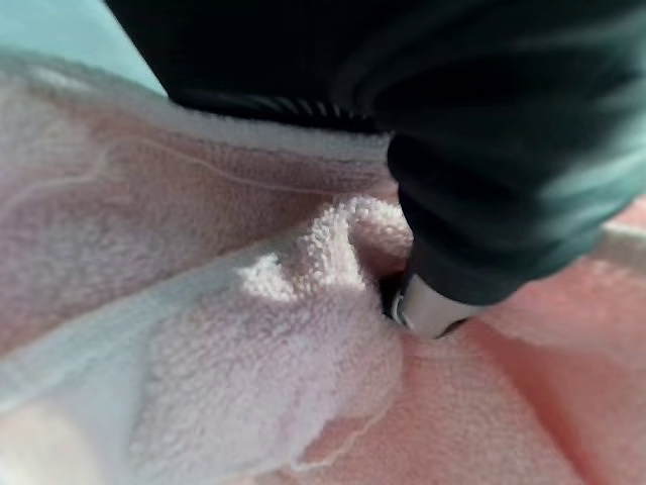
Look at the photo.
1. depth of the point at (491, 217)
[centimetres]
approximately 6.1 centimetres
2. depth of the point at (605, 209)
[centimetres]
approximately 6.4 centimetres
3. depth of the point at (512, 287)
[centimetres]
approximately 7.6 centimetres
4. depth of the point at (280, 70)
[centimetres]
approximately 6.9 centimetres
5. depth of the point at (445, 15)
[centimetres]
approximately 4.2 centimetres
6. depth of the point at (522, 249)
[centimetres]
approximately 6.5 centimetres
